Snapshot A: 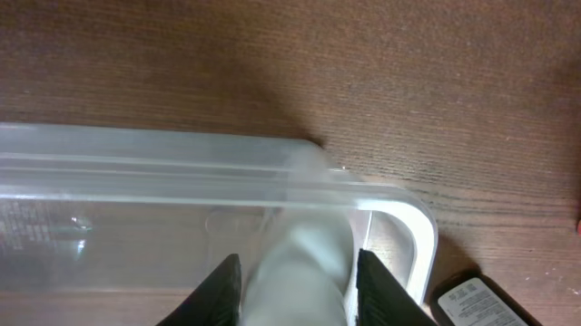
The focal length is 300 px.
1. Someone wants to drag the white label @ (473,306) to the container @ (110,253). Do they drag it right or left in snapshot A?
left
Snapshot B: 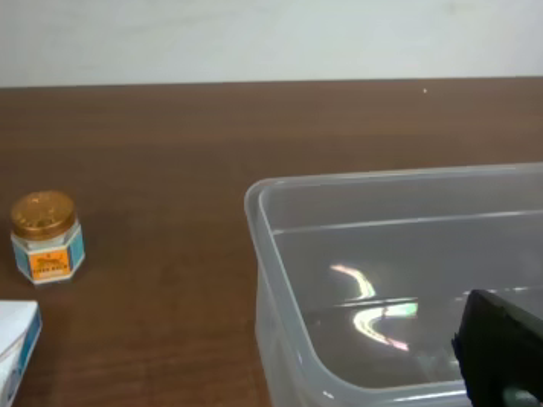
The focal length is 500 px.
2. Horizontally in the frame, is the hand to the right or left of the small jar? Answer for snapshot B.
right
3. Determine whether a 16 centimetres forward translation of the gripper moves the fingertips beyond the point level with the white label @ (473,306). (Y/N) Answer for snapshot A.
Y
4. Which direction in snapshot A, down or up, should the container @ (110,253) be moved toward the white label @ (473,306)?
down
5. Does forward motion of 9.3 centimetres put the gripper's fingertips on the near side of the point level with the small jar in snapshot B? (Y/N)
Y
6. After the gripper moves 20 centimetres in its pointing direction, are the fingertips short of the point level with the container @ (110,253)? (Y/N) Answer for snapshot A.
N
